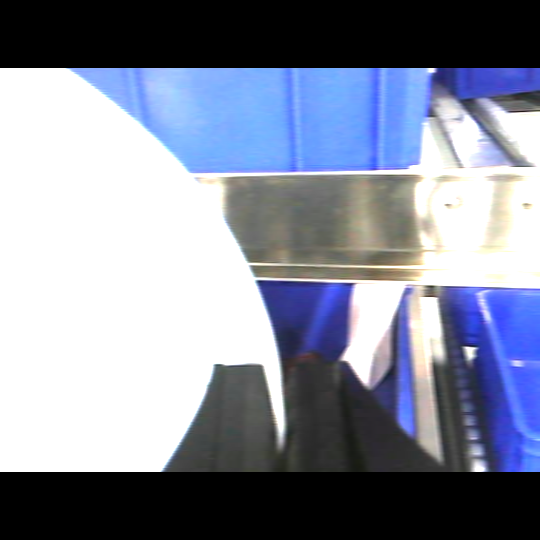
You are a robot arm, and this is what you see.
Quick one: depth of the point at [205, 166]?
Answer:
Roughly 0.446 m
